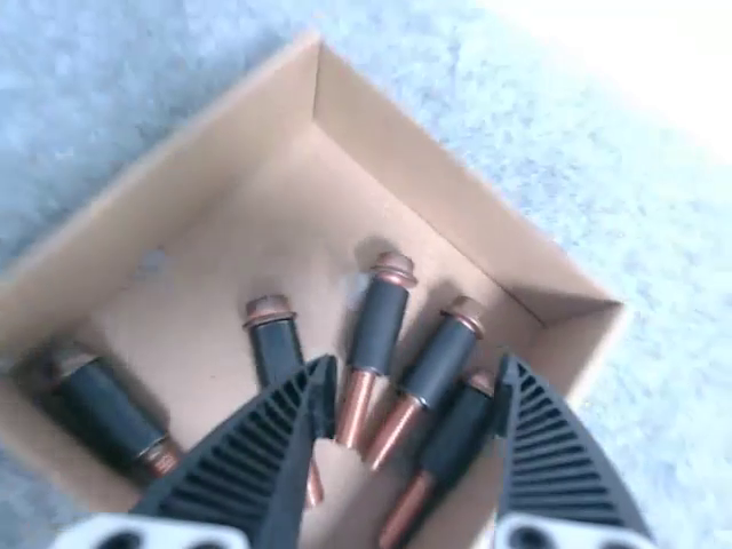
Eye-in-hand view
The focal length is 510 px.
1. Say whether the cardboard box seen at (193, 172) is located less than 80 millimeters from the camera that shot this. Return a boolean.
False
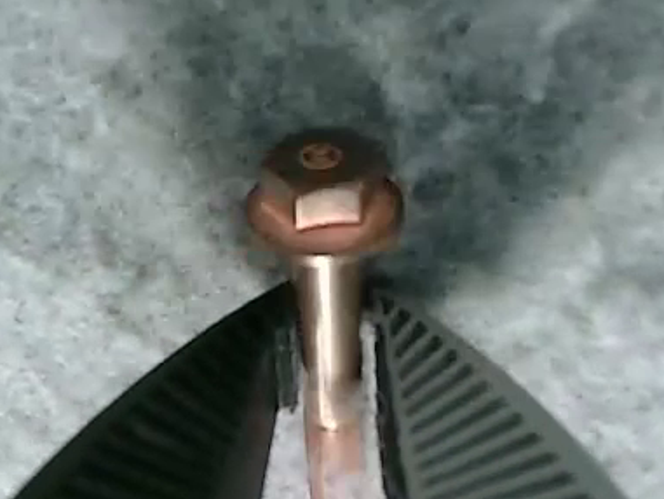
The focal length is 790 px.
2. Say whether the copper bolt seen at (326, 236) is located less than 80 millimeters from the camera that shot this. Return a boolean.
False
